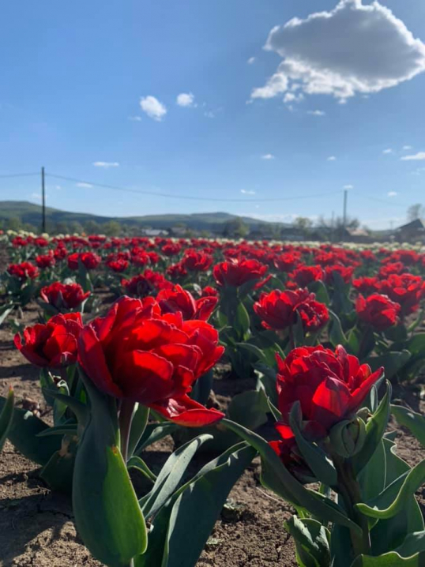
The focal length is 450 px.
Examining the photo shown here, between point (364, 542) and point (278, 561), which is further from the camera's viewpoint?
point (278, 561)

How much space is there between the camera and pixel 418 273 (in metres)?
11.7

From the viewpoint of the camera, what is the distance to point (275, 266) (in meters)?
8.53

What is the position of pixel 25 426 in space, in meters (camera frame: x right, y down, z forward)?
(-0.86, 0.66, 2.05)

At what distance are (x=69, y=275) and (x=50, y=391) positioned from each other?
7.92 metres

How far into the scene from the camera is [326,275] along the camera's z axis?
20.8 feet

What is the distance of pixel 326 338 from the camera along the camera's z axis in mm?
5941

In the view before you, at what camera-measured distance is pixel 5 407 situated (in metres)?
1.08

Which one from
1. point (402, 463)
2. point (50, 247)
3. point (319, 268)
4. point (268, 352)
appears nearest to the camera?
point (402, 463)

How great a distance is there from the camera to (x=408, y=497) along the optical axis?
1106 millimetres

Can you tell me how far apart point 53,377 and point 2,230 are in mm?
24582

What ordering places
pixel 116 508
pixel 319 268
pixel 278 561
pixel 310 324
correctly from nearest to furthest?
pixel 116 508 → pixel 278 561 → pixel 310 324 → pixel 319 268

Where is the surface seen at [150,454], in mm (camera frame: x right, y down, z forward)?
(-393, 1083, 2822)

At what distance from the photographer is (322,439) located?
3.74 ft

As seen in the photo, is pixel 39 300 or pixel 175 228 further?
pixel 175 228

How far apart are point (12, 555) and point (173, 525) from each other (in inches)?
39.9

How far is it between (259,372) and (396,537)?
1.61m

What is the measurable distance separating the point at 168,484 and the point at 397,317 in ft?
12.5

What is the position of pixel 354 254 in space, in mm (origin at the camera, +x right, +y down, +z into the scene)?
(4092, -832, 12859)

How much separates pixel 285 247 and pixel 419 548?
39.4 feet

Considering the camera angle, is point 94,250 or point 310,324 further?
point 94,250

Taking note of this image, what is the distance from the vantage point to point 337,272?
616 centimetres

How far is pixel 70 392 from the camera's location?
2209 mm
